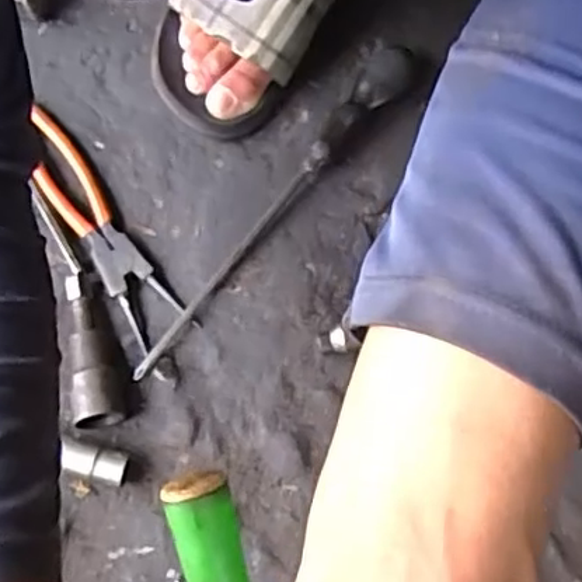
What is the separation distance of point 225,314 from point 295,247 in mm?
68

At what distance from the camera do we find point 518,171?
0.231 m

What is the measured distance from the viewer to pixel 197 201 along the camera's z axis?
584 mm

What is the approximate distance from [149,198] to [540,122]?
0.400 metres

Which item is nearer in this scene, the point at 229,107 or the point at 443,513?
the point at 443,513

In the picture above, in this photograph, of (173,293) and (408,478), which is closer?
(408,478)

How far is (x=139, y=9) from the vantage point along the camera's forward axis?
2.084 ft

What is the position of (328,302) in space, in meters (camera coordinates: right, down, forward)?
(0.026, 0.008, 0.563)

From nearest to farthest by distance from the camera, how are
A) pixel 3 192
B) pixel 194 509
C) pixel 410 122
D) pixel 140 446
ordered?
pixel 3 192, pixel 194 509, pixel 140 446, pixel 410 122

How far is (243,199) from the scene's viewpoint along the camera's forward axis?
582 millimetres

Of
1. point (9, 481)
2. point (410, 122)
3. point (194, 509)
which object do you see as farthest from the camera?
point (410, 122)

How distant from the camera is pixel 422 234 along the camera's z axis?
0.776ft

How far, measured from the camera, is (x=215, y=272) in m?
0.564

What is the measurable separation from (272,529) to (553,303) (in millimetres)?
356

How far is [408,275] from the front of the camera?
231 millimetres

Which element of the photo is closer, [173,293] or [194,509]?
[194,509]

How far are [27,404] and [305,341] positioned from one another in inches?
11.28

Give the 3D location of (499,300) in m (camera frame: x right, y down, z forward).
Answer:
(0.055, 0.003, 0.214)

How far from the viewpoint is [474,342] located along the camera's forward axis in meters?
0.209

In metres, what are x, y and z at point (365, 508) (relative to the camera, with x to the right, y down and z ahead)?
(0.019, 0.055, 0.206)

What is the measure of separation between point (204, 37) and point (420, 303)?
425mm

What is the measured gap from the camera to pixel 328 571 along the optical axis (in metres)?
0.201

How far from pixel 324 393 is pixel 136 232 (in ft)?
0.583
